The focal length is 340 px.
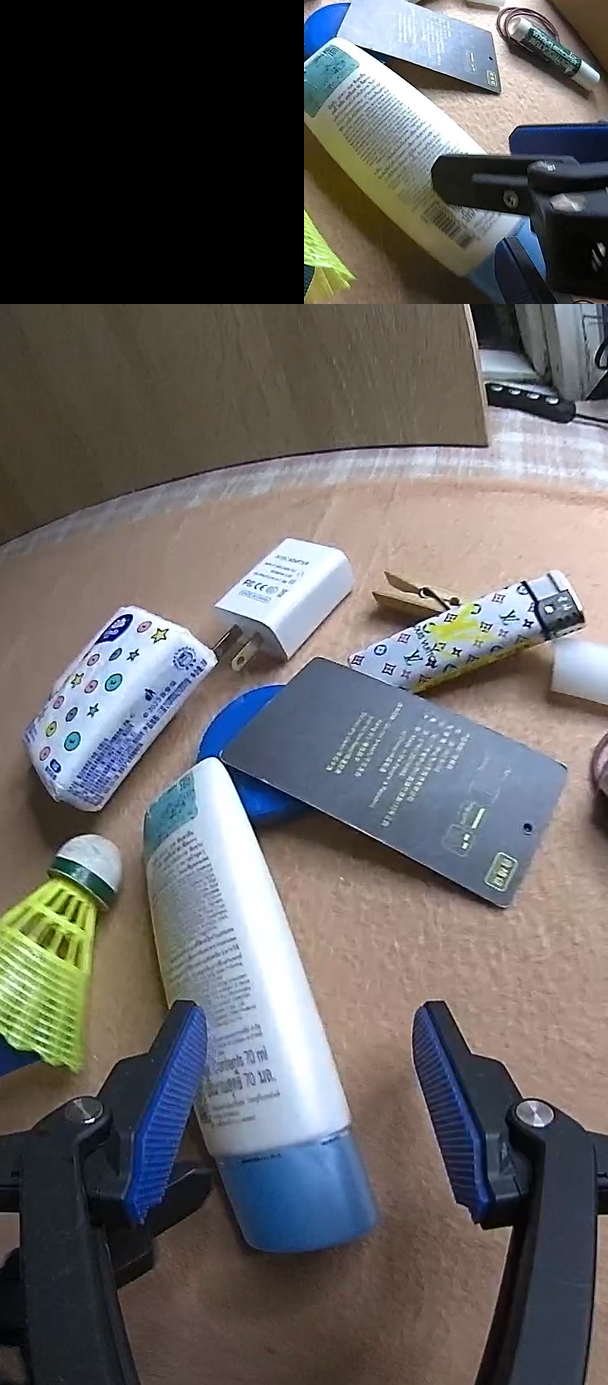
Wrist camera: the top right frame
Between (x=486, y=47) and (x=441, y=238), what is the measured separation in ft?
0.418

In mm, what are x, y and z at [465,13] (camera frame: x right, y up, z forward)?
(8, 92, 219)

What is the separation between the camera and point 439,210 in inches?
5.19

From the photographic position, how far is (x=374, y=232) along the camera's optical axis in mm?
142

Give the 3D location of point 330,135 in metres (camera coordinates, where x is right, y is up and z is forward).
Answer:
(-0.051, 0.007, 0.136)

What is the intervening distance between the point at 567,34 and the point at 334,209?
0.718 feet

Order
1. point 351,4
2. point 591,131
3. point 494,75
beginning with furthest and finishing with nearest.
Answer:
point 494,75 > point 351,4 > point 591,131

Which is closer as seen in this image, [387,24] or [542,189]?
[542,189]

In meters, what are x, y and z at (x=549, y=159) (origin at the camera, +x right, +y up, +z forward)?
(0.028, -0.002, 0.101)

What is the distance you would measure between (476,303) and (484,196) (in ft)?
0.211

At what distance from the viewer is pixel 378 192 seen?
0.448ft

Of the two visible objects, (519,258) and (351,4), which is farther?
(351,4)

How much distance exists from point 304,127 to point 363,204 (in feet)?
0.147

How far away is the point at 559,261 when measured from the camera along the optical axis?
0.217 feet

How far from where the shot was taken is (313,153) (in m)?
0.145

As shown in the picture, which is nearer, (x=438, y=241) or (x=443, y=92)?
(x=438, y=241)

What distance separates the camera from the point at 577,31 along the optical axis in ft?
0.855

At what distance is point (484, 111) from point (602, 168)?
0.371 feet

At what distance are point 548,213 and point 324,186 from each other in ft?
0.344

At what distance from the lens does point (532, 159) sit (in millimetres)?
104

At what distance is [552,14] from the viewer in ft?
0.855

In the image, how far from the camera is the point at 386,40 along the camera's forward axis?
0.545ft

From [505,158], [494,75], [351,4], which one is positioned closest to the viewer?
[505,158]
